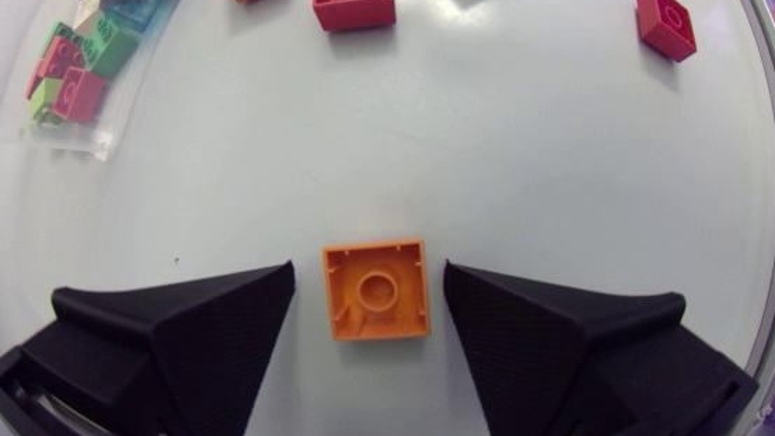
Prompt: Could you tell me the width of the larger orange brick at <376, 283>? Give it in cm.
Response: I'd put it at 3.2 centimeters.

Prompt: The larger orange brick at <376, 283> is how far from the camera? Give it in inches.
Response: Approximately 4.0 inches.

